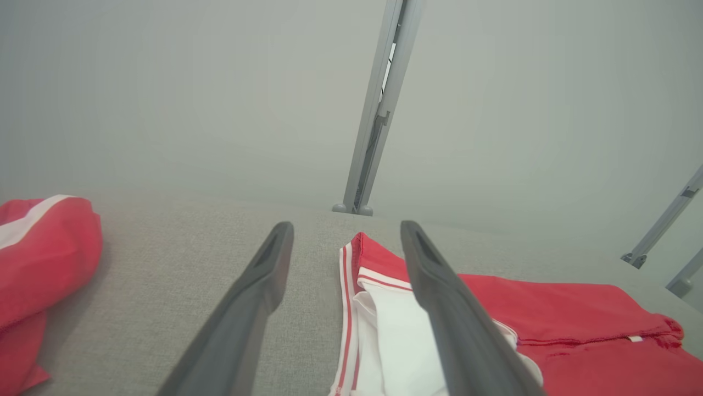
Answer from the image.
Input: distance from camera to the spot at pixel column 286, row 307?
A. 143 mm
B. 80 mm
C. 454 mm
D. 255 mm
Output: D
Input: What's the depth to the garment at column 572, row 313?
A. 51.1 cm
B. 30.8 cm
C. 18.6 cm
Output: B
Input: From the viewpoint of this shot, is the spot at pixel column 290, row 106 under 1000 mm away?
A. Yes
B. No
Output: A
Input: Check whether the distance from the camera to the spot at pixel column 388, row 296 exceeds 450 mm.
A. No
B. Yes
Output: A
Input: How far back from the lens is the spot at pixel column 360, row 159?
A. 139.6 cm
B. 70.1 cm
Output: B
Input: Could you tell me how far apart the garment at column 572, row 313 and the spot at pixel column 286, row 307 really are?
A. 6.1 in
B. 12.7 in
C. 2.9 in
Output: B
